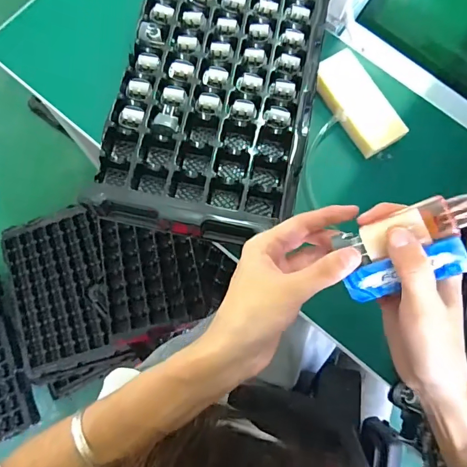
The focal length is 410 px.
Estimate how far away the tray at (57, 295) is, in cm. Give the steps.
Edge pixels: (40, 219), (64, 371)
True size ≈ 37.8 cm
Size in pixels = √((64 - 40)² + (371 - 219)²) = 154 px
Depth = focal length × true size / size in pixels = 410 × 37.8 / 154 = 100.6 cm
